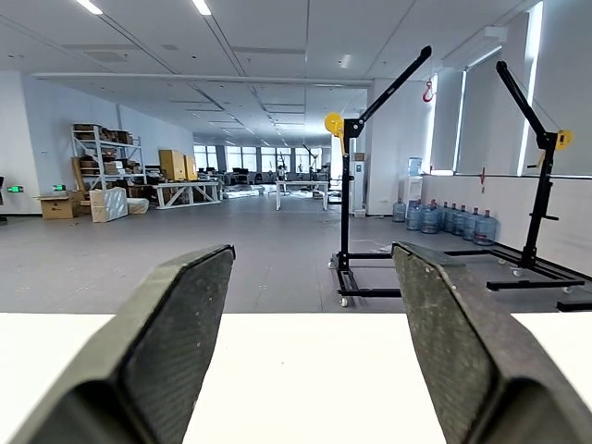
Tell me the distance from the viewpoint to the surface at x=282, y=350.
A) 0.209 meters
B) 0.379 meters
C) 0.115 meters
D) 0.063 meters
B)
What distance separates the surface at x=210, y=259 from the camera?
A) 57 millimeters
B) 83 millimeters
B)
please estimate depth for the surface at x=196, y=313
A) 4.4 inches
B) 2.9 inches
B)
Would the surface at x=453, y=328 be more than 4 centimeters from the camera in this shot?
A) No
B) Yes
B)
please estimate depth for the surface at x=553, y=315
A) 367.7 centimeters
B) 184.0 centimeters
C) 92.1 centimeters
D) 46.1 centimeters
D)
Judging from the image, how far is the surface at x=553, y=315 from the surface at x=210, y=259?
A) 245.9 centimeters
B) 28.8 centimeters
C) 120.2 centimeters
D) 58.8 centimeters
D)
